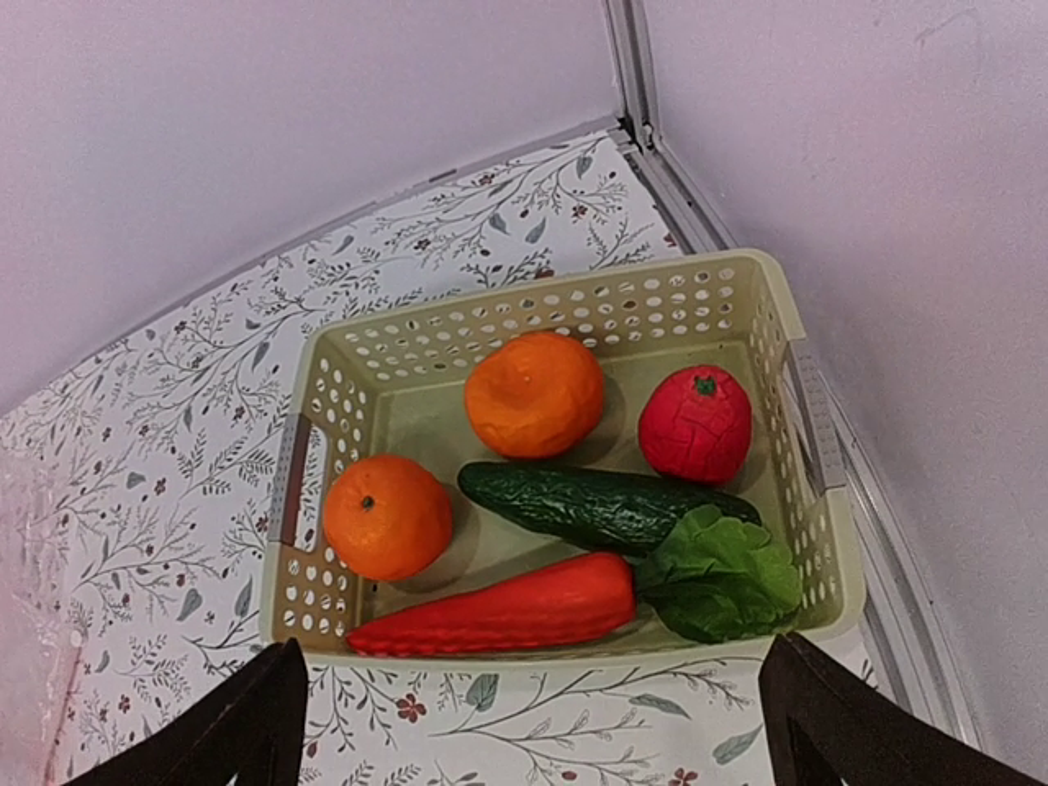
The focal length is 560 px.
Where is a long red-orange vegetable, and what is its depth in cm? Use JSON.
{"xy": [573, 601], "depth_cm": 26.5}
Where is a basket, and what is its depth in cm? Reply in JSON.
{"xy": [380, 383], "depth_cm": 39.6}
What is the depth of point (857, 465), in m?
0.334
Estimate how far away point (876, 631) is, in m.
0.250
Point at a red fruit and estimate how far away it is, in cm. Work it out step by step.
Position in the image: (696, 418)
Endpoints: (684, 476), (710, 365)
Size in the image = √((710 - 684)² + (476 - 365)²) = 114 px
Actual size ≈ 6.0 cm
Depth = focal length × actual size / size in the image = 560 × 6.0 / 114 = 29.5 cm
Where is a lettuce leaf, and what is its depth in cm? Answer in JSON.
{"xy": [718, 582], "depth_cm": 25.7}
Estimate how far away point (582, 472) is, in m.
0.303
